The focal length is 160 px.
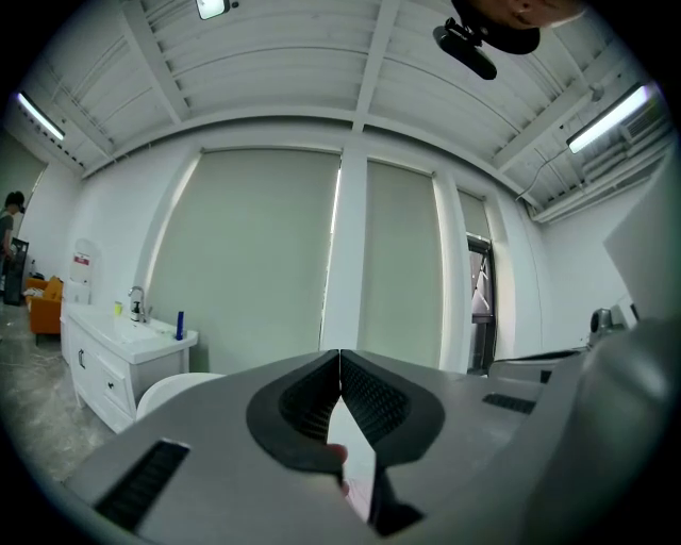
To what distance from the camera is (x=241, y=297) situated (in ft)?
3.378

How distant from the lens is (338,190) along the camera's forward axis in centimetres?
116.8

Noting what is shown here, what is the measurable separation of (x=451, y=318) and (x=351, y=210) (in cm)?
117.5

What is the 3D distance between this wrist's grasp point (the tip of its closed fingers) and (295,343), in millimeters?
1052

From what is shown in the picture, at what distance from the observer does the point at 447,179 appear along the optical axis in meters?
1.323

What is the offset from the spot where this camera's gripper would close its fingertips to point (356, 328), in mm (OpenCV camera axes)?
(96, 290, 855)

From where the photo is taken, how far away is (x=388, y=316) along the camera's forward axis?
3.807 feet

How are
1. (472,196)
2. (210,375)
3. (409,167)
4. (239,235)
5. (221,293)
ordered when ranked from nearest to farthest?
(210,375) → (221,293) → (239,235) → (409,167) → (472,196)

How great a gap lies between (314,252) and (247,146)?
4.574 feet

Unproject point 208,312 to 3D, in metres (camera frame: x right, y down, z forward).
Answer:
(-0.965, 0.289, 0.969)

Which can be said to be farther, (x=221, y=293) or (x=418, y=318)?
(x=418, y=318)

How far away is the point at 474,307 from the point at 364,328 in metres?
1.457

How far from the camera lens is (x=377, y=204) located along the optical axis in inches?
52.70

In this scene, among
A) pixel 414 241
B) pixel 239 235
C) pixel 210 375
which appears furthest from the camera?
pixel 414 241

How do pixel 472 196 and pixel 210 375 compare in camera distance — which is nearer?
pixel 210 375

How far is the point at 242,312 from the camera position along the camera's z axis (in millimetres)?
1010

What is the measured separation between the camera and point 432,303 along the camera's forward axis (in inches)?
48.49

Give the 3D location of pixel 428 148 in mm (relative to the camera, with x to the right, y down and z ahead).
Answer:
(952, -1351, 1361)

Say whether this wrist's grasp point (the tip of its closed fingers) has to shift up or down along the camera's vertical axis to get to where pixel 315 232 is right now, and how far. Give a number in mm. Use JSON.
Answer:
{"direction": "up", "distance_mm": 362}

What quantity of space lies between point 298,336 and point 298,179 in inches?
50.69

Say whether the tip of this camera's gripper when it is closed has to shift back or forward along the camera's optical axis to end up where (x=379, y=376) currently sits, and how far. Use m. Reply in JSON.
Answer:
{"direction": "back", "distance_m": 0.040}

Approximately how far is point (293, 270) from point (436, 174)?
5.867 feet

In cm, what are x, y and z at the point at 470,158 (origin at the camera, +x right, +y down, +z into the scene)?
(142.5, -125.8, 124.7)

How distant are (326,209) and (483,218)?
194.6 centimetres

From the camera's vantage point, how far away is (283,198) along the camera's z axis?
1226 mm

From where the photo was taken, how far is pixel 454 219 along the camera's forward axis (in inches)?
48.54

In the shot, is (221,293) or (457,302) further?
(457,302)
